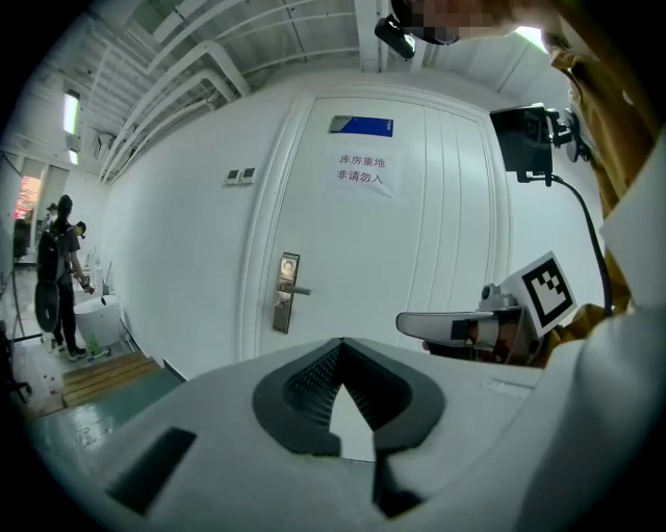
From the lens, pixel (x=223, y=351) is about 65.8cm away.
Between pixel (x=470, y=297) and pixel (x=275, y=138), the more distant from the lens is pixel (x=275, y=138).
Pixel (x=275, y=138) and pixel (x=400, y=342) are 109.3cm apart.
From the viewpoint of this photo, pixel (x=365, y=150) is 57.9cm away.
